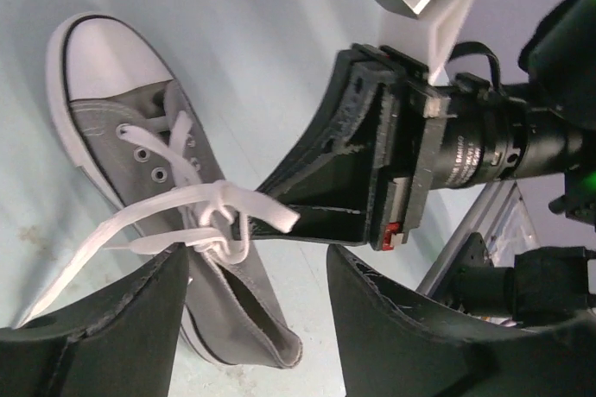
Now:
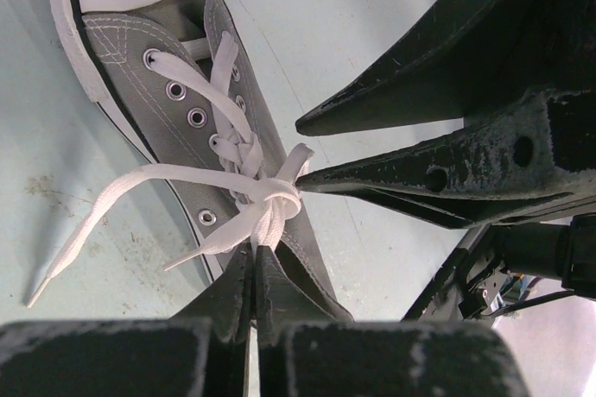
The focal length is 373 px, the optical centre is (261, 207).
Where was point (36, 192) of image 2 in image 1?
[26, 239]
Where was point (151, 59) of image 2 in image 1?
[123, 131]
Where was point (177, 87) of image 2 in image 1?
[143, 152]
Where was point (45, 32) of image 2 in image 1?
[42, 116]
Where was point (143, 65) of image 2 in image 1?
[116, 135]
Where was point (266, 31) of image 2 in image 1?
[221, 111]
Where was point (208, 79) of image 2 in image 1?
[167, 145]
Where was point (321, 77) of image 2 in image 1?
[271, 145]
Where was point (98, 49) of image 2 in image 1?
[81, 126]
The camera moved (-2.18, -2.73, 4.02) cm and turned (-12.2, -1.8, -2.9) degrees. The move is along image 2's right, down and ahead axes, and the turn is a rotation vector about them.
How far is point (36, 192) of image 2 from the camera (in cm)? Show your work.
Same point in image 1: (26, 239)
Lens distortion: small
With the camera's turn undone = (26, 239) rotated by (12.2, 1.8, 2.9) degrees = (41, 148)
Shift in y = 148 - 192 = -44 px
Pixels from centre = 148 - 207 = -59 px
Depth = (focal length * move down - pixels from centre * move ahead) / shift = (373 * (-2.73) - (-59) * 4.02) / (-44) = (-1018.29 - (-237.18)) / (-44) = -781.11 / (-44) = 17.8 cm
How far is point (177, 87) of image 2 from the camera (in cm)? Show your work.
Same point in image 1: (143, 152)
Lens distortion: small
With the camera's turn undone = (143, 152) rotated by (12.2, 1.8, 2.9) degrees = (154, 62)
Shift in y = 62 - 87 = -25 px
Pixels from centre = 62 - 207 = -145 px
Depth = (focal length * move down - pixels from centre * move ahead) / shift = (373 * (-2.73) - (-145) * 4.02) / (-25) = (-1018.29 - (-582.9)) / (-25) = -435.39 / (-25) = 17.4 cm
